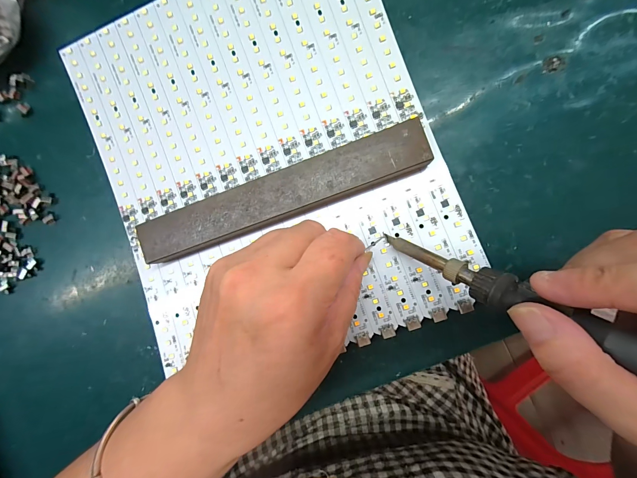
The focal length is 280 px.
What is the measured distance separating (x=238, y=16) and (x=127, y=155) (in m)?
0.136

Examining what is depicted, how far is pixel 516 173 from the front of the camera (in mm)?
193

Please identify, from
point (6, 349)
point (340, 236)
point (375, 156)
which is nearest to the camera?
point (340, 236)

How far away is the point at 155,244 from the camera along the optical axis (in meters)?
0.201

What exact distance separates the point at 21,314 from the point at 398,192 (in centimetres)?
32.5

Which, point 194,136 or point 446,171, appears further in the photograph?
point 194,136

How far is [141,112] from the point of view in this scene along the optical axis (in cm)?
21.9

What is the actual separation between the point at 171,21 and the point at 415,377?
0.377 meters

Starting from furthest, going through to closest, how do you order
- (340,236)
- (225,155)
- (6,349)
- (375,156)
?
1. (6,349)
2. (225,155)
3. (375,156)
4. (340,236)

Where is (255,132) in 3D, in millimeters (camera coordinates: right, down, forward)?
(-47, -79, 209)

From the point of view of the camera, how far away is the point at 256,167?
20.9 centimetres

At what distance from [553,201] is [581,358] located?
130 millimetres

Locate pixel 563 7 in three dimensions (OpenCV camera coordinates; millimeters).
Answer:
(162, -153, 185)

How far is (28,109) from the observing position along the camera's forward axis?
231 millimetres

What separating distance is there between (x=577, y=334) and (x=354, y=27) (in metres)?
0.221

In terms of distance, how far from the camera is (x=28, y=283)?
23.5 cm

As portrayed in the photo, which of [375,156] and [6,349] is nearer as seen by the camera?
[375,156]

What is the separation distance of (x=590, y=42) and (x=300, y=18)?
0.195 meters

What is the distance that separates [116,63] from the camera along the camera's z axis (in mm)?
219

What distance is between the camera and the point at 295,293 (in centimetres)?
11.1

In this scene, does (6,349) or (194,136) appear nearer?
(194,136)

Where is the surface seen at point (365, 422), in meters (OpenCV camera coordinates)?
(0.041, 0.160, 0.244)

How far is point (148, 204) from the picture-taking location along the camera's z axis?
0.720 ft
